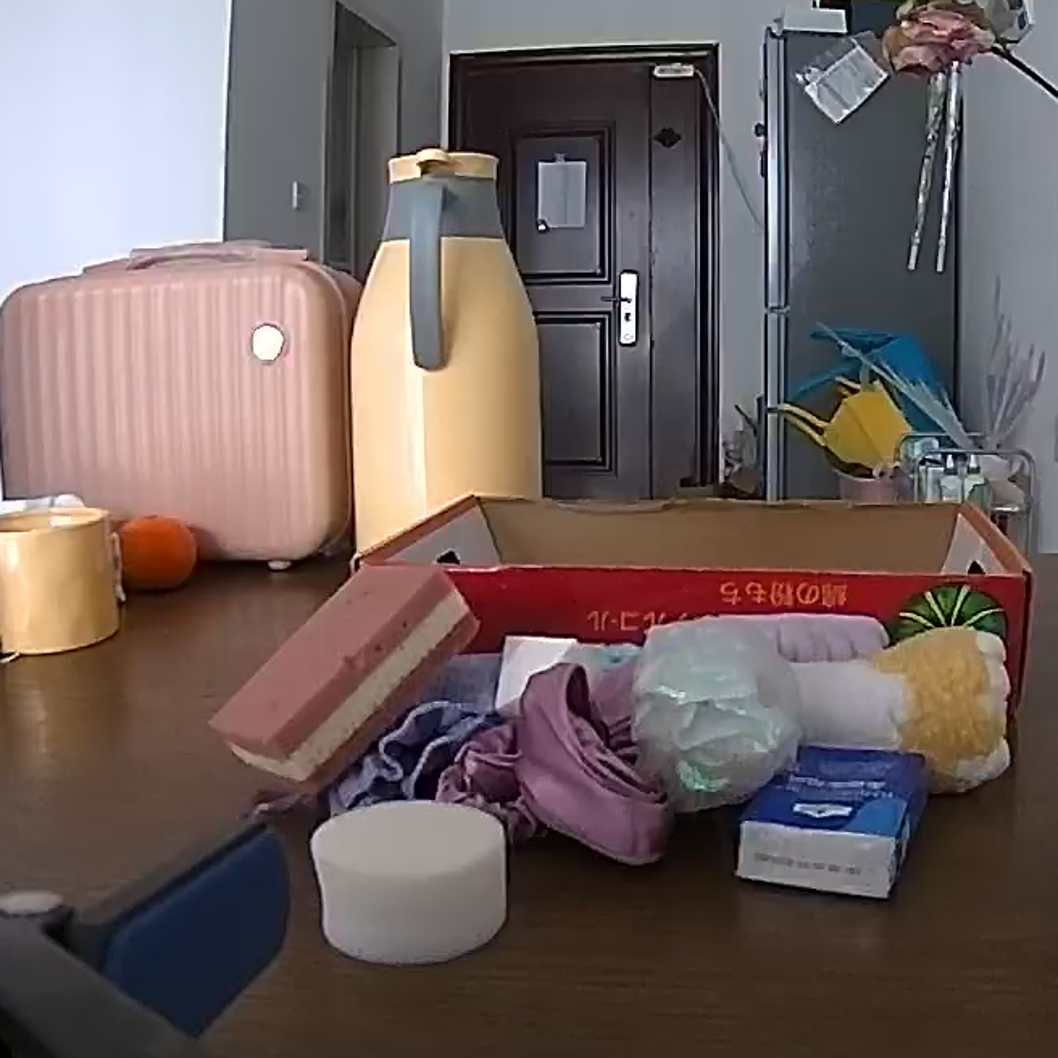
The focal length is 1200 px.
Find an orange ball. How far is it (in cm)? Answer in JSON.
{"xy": [157, 545], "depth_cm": 81.0}
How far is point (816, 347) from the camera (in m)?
3.367
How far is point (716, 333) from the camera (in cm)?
509.4
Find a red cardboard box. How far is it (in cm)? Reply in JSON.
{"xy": [631, 576], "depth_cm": 56.2}
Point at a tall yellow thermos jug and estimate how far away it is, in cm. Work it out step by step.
Location: (442, 357)
Edges: (354, 351), (536, 345)
Apparent span = √((536 − 354)² + (351 − 345)²) = 182 px
Real span ≈ 13.0 cm
Depth = focal length × real span / apparent span = 1200 × 13.0 / 182 = 85.7 cm
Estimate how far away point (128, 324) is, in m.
0.846
